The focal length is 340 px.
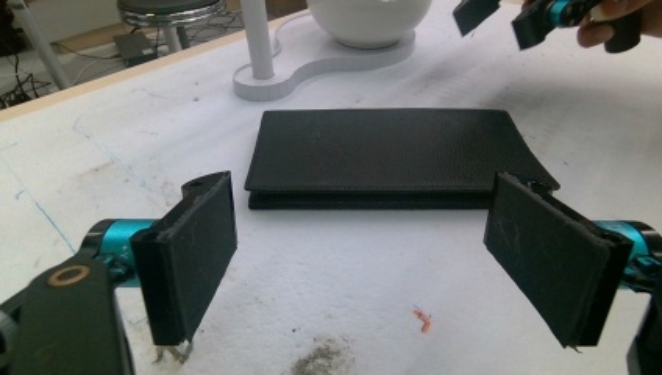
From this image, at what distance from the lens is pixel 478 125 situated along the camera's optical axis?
0.824 ft

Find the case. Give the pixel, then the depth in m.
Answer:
(391, 157), 0.223 m

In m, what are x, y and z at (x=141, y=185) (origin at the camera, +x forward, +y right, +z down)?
(0.230, -0.130, -0.002)

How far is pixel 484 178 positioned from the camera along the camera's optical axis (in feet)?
0.68

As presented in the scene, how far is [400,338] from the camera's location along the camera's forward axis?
15.4 centimetres

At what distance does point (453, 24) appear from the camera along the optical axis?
18.65 inches

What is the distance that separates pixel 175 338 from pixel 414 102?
0.942 ft

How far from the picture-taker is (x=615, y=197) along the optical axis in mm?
221

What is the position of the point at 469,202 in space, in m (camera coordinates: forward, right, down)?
(0.207, 0.084, 0.009)

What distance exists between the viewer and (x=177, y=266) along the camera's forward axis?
67mm

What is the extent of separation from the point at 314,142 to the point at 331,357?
0.450 ft

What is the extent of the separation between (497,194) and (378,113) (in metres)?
0.17

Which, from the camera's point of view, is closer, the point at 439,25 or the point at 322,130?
the point at 322,130

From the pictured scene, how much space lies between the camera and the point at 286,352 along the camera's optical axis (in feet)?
0.49

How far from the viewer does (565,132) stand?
27.7 cm

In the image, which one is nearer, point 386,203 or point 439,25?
point 386,203

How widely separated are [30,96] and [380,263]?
6.503ft

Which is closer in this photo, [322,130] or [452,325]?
[452,325]
